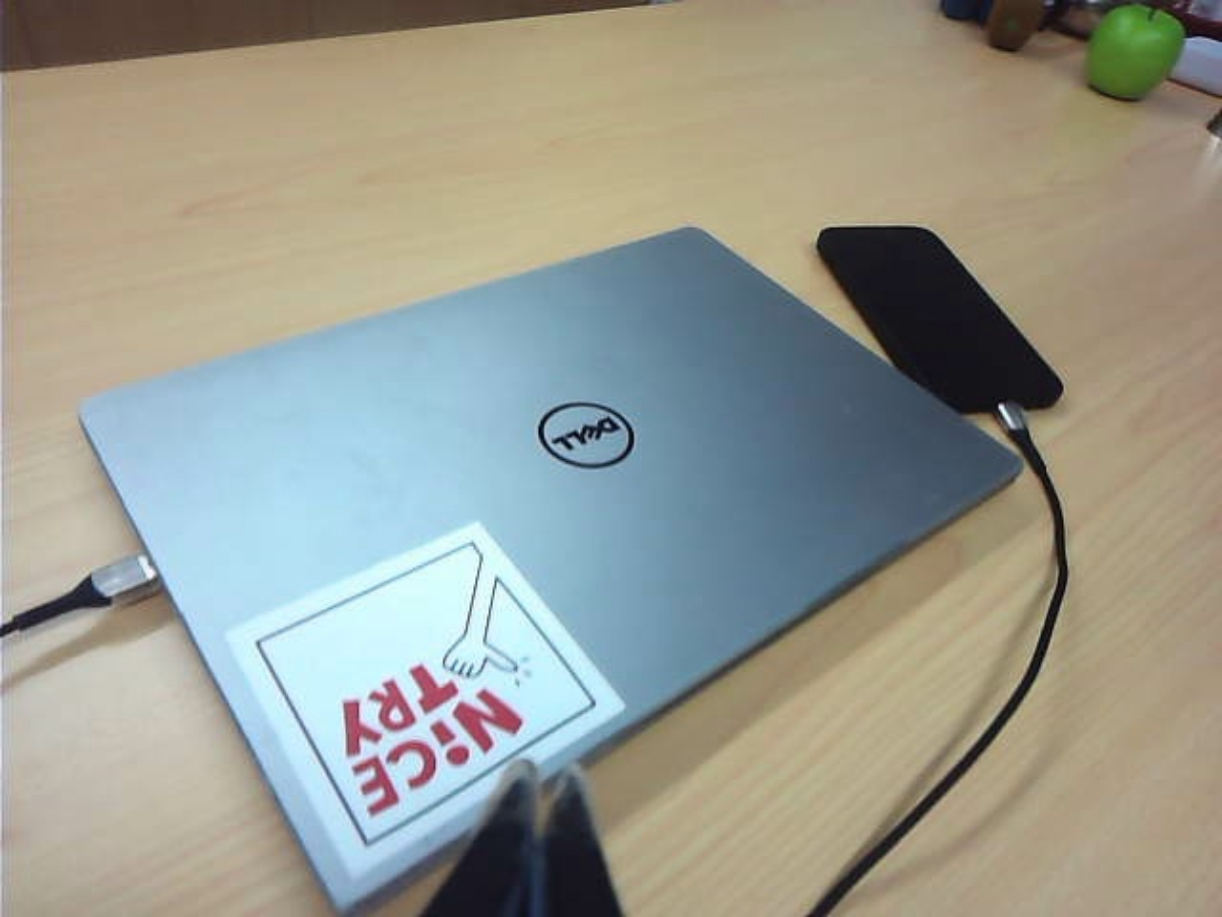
Input: In this gripper camera view, is the round logo narrow enough to fit between fingers that open to 2 centimetres?
[A] Yes [B] No
Output: B
Input: If the phone stays put, which way does the round logo go to reach it, right or left?
[A] right [B] left
Output: A
